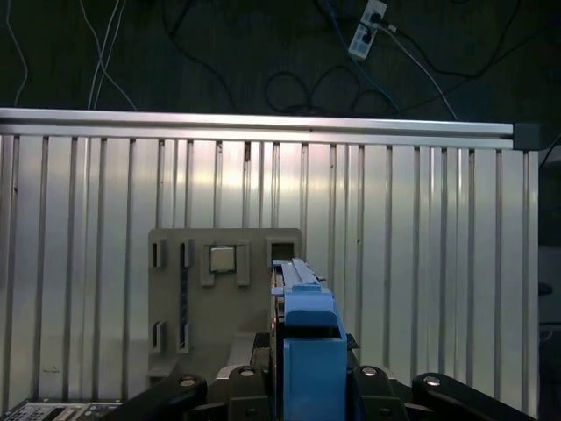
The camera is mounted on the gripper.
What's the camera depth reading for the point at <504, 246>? 19.3 in
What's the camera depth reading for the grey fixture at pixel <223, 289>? 18.5 in
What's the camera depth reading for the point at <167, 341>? 18.3 in
